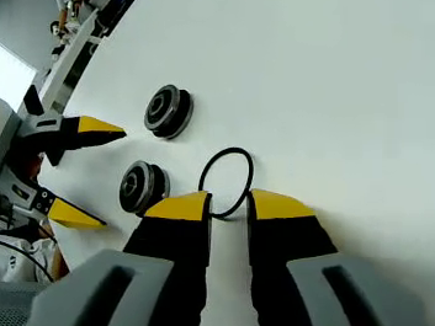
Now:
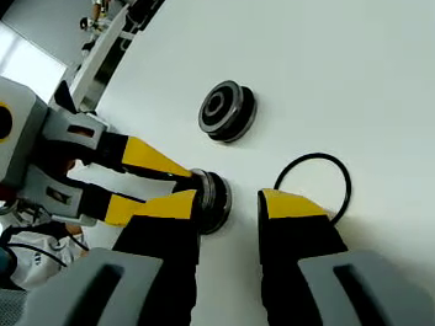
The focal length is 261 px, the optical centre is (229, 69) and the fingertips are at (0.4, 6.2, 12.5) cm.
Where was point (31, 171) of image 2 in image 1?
[4, 164]
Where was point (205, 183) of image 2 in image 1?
[145, 174]
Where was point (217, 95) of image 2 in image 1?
[159, 97]
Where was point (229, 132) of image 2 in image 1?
[169, 129]
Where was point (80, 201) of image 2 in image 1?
[33, 199]
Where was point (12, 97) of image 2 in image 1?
out of view
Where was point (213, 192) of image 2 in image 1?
[152, 181]
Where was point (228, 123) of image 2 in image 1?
[166, 121]
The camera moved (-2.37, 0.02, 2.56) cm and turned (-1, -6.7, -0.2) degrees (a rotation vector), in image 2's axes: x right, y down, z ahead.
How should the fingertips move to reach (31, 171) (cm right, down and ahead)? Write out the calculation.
Same point in image 1: (4, 164)
Lens distortion: too large to triangulate
Estimated depth ≈ 13.9 cm
Right of the camera ≈ -14.4 cm
Down from the camera ≈ 7.5 cm
Offset = (right, down, depth) − fingertips = (-14.4, 7.5, 13.9) − (0.4, 6.2, 12.5) = (-14.8, 1.3, 1.4) cm
Between the fingers? no
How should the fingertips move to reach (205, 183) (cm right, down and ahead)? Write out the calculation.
Same point in image 1: (145, 174)
Lens distortion: too large to triangulate
Estimated depth ≈ 14.5 cm
Right of the camera ≈ -1.4 cm
Down from the camera ≈ 6.8 cm
Offset = (right, down, depth) − fingertips = (-1.4, 6.8, 14.5) − (0.4, 6.2, 12.5) = (-1.8, 0.6, 2.0) cm
Between the fingers? no
